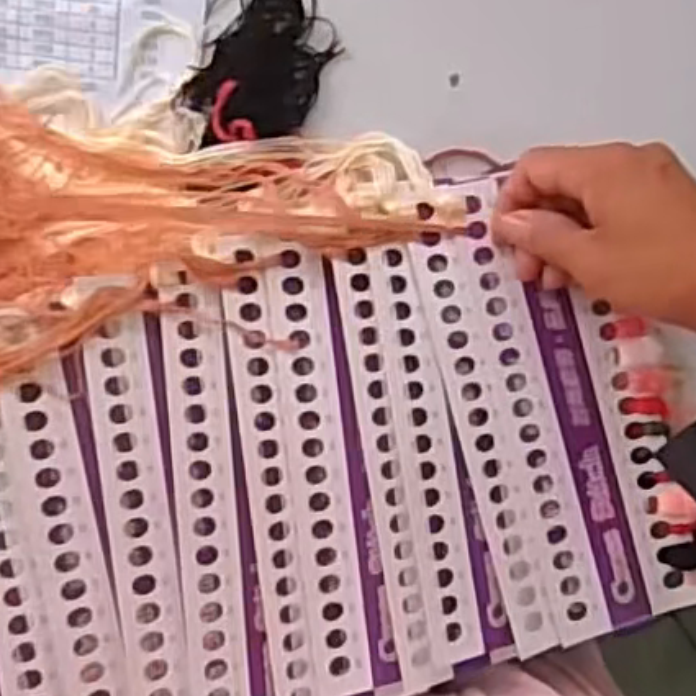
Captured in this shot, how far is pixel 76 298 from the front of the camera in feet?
1.463

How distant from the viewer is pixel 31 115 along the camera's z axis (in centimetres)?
51.7

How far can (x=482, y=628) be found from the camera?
0.481 m

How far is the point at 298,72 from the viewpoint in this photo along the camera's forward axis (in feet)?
1.668

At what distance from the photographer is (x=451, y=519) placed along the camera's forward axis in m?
0.481

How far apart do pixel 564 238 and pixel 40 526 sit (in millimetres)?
279

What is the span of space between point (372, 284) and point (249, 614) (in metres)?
0.172

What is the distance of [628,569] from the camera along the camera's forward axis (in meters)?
0.499

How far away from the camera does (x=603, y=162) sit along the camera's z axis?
0.443 metres

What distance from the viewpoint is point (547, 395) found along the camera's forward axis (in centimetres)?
49.9

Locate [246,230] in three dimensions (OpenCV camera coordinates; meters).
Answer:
(-0.050, -0.057, 0.475)

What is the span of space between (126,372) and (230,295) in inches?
2.42

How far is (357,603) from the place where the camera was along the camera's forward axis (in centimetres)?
47.5

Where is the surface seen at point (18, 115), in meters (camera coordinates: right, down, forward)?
(-0.175, -0.123, 0.518)

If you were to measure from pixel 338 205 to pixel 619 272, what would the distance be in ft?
0.459

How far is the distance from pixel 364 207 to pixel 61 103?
0.569 feet

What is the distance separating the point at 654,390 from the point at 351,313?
163mm

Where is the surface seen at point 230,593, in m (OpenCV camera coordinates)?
(-0.057, 0.118, 0.459)
